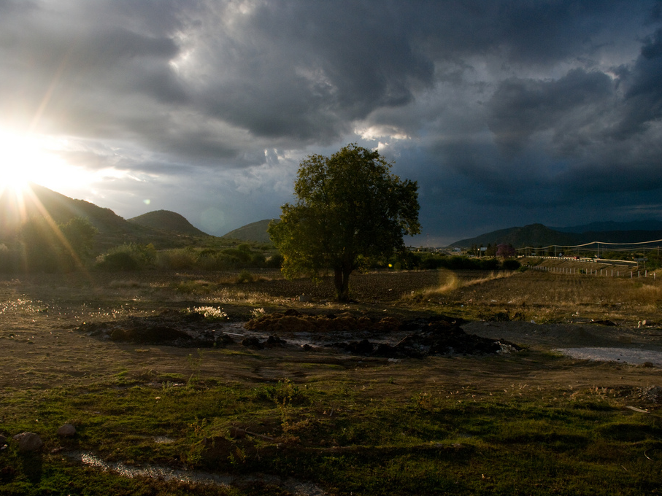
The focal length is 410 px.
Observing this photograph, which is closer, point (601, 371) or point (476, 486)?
point (476, 486)

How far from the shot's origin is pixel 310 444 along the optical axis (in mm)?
4820

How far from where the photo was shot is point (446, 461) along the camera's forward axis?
4.59 meters

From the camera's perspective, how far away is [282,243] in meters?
25.1

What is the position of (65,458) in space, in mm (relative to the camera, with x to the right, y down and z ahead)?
(-2860, 2267, 4341)

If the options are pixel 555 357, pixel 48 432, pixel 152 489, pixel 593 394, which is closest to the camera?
pixel 152 489

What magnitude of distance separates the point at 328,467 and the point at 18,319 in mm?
13287

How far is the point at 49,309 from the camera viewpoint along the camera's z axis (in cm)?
1604

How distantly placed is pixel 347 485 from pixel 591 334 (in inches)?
474

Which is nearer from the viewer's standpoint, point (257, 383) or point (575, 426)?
point (575, 426)

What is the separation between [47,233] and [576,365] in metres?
47.5

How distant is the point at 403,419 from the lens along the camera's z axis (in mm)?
5682

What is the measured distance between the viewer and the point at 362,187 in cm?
2404

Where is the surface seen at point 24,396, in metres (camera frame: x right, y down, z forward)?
(-4.50, 2.18, 5.91)

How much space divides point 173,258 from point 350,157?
121 feet

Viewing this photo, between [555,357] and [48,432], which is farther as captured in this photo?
[555,357]

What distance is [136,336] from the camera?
37.2 feet

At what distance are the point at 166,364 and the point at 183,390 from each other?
7.72 ft

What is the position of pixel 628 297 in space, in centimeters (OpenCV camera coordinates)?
(1788, 297, 2489)

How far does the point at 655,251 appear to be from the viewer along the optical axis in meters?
67.6

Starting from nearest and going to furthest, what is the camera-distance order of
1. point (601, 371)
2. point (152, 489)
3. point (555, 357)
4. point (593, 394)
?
point (152, 489) < point (593, 394) < point (601, 371) < point (555, 357)

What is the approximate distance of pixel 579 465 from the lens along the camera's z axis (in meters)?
4.61

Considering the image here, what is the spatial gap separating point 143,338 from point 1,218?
87025 mm
